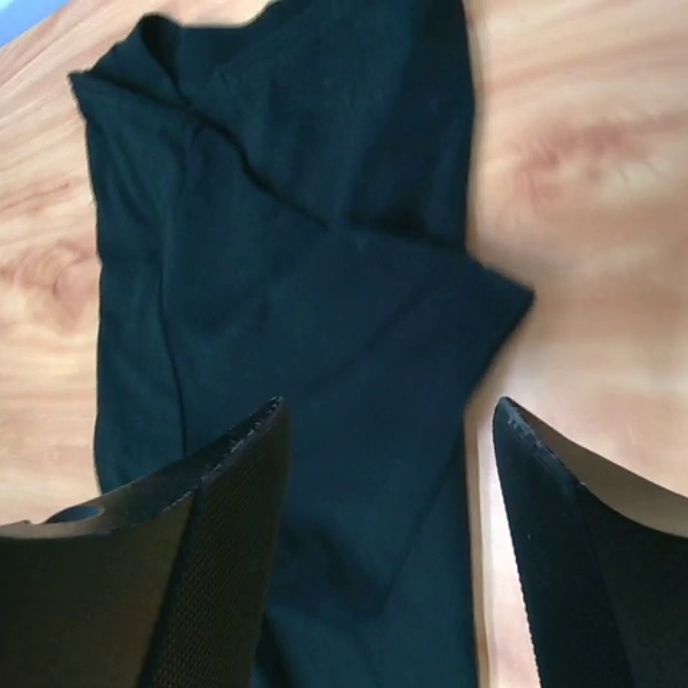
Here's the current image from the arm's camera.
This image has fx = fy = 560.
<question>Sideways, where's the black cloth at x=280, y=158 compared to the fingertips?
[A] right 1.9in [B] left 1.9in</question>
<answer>[B]</answer>
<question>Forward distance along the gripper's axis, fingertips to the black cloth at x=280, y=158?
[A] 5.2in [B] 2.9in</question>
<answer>[A]</answer>
